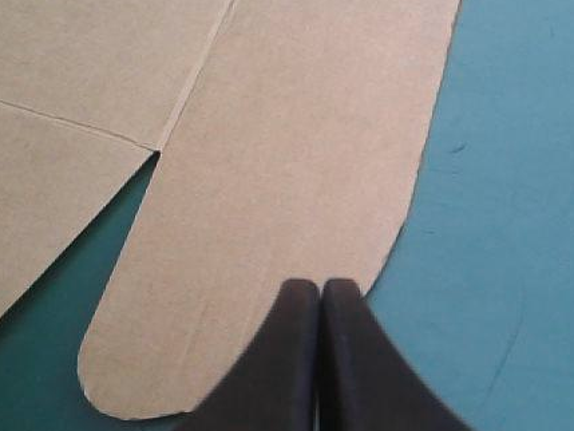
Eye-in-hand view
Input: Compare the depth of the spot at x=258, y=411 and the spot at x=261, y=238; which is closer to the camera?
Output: That's the spot at x=258, y=411.
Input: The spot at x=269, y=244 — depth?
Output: Somewhere near 22.9 cm.
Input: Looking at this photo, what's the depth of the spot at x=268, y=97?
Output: I'd estimate 24.9 cm.
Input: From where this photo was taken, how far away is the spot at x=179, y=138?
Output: Looks like 24.3 cm.
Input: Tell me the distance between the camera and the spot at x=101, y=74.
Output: Maybe 25.2 cm.
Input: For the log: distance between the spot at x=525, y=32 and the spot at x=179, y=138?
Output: Around 14.1 cm, point to point.
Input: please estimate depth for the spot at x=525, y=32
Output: Depth: 25.5 cm.
